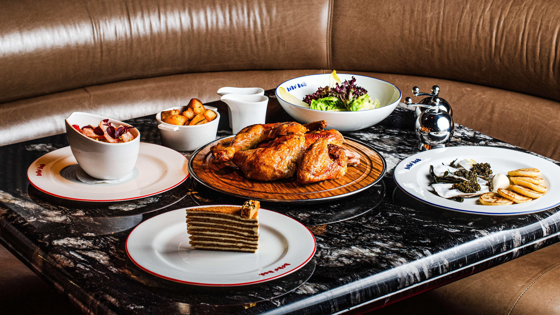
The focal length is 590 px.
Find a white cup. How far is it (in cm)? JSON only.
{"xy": [101, 151], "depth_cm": 89.1}
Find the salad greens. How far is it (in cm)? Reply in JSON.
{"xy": [341, 96], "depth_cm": 125.7}
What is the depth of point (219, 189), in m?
0.894
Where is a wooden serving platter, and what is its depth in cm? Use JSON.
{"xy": [288, 185], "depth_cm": 92.7}
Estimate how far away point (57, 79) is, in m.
1.674
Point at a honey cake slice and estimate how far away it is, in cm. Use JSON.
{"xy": [223, 229], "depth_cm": 77.3}
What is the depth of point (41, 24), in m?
1.601
